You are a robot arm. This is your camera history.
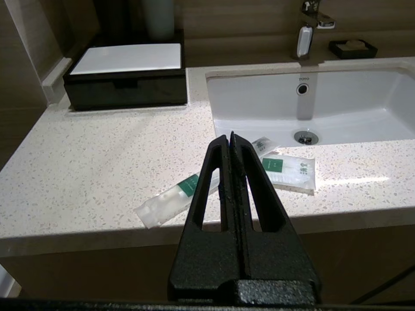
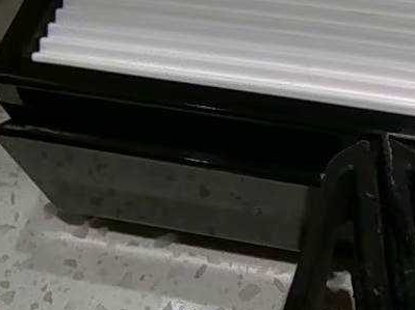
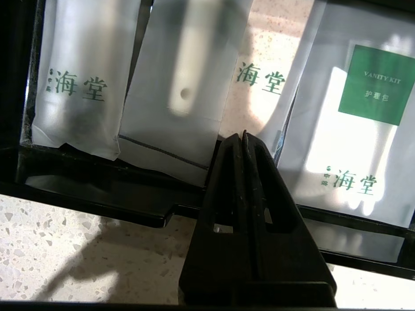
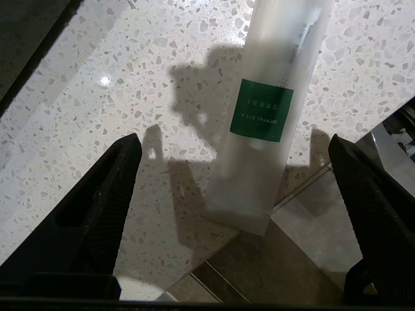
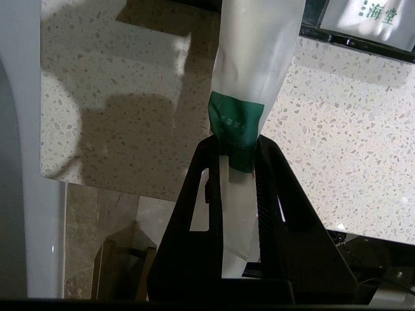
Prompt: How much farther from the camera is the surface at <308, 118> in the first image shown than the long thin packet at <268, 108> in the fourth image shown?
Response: 577 millimetres

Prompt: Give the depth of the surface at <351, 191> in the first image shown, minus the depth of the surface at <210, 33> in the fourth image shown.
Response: 195 millimetres

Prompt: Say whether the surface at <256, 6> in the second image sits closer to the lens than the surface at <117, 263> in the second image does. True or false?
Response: true

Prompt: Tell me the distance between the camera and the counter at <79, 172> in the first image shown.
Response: around 395 millimetres

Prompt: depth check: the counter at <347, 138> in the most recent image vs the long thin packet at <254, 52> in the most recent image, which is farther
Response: the counter

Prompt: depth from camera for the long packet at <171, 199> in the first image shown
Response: around 347 millimetres

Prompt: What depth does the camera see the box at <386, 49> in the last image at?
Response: around 161 millimetres

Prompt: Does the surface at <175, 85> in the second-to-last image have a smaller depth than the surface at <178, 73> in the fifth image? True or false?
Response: true

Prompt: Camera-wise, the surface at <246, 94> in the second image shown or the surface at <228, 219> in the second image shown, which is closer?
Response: the surface at <246, 94> in the second image shown

